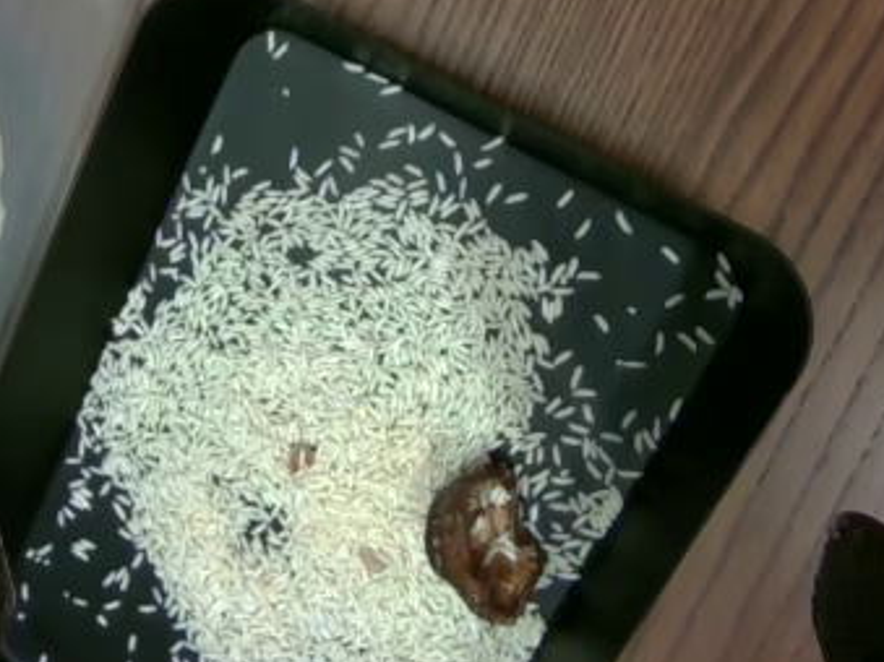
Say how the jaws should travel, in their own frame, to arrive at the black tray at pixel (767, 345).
right 9.5 centimetres / down 4.6 centimetres / forward 12.3 centimetres
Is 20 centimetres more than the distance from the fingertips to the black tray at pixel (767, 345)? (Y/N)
Y
